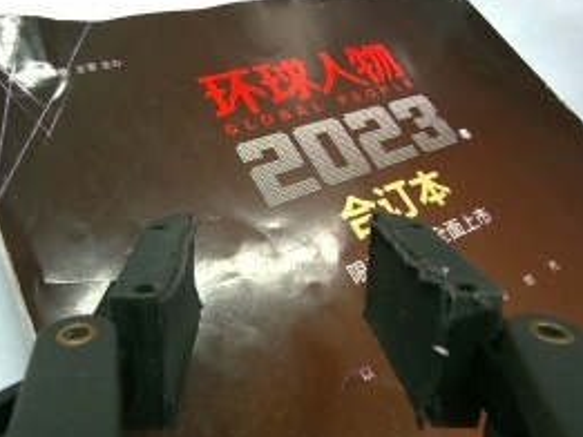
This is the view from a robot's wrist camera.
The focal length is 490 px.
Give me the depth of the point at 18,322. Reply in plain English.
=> The point at 18,322 sits 4.1 in from the camera.
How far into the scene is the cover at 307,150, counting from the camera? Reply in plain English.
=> Along the camera's viewing axis, the cover at 307,150 is 5.9 in out.
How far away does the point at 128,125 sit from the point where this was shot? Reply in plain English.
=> The distance between the camera and the point at 128,125 comes out to 5.2 in.
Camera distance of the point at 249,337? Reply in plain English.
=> The point at 249,337 lies at roughly 4.6 in from the camera.
